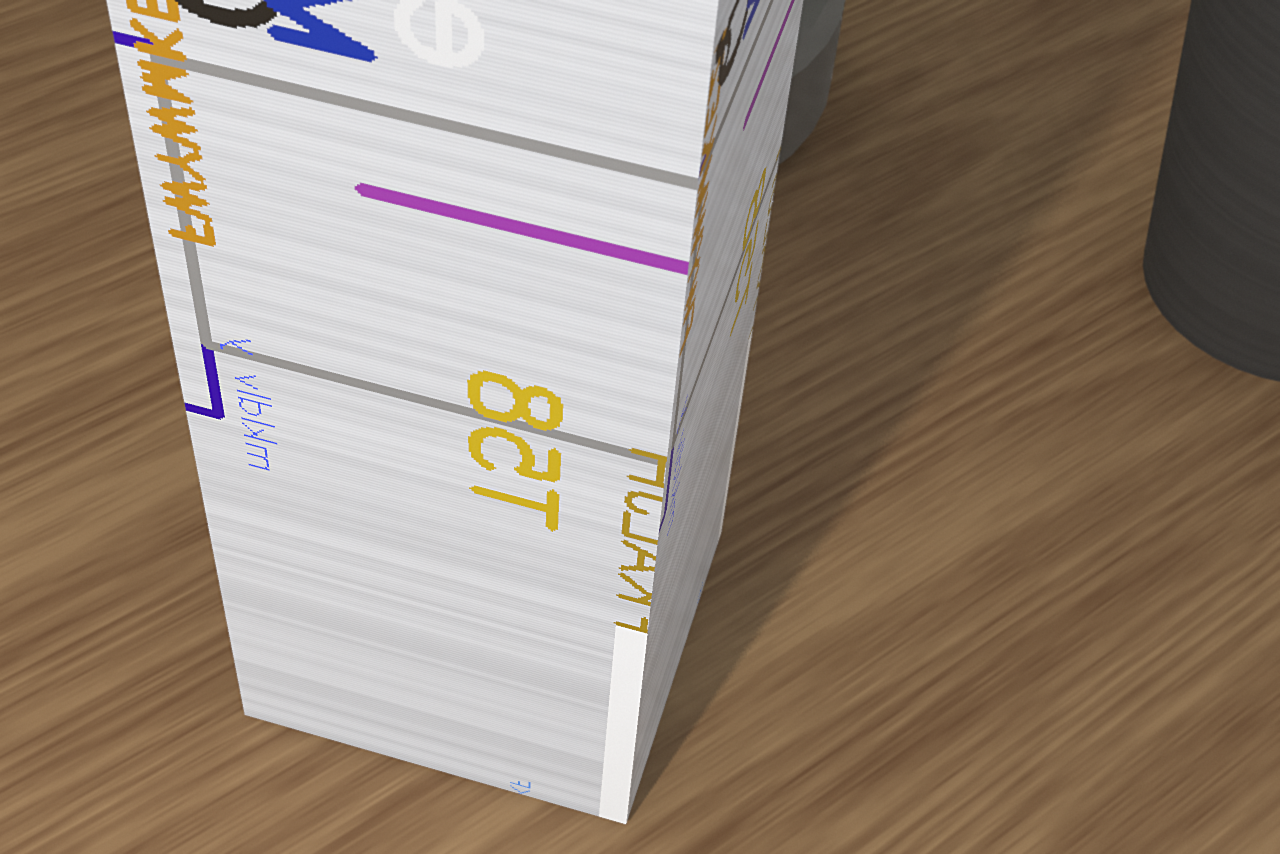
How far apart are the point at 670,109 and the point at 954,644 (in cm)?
18.3

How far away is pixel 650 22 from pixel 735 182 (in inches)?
2.08

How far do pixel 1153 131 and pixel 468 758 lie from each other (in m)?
0.257

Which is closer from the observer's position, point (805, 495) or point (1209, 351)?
point (805, 495)

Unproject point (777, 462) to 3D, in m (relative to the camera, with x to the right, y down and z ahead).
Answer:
(0.029, 0.008, 0.388)

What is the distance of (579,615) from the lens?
0.932 ft

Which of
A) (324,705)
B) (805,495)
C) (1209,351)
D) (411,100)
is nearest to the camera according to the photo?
(411,100)

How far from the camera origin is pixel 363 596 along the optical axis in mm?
297

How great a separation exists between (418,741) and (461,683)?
25mm

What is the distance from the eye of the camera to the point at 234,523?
11.51 inches

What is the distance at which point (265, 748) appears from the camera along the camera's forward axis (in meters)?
0.335

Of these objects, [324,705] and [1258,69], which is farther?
[1258,69]

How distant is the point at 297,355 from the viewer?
0.842 ft

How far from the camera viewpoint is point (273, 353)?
258 mm

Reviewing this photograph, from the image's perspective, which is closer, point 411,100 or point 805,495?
point 411,100

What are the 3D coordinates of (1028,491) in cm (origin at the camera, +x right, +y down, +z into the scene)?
(8.3, 1.4, 38.7)

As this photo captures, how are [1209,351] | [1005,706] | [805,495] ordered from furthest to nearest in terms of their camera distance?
1. [1209,351]
2. [805,495]
3. [1005,706]

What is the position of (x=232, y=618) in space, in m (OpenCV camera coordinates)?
(-0.071, 0.033, 0.314)

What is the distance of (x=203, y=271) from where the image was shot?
249mm

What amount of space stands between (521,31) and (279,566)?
0.125 metres

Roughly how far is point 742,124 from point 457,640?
4.15 inches

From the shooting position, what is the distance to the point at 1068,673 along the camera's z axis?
35.7 centimetres

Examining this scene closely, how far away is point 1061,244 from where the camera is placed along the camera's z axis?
43.9cm
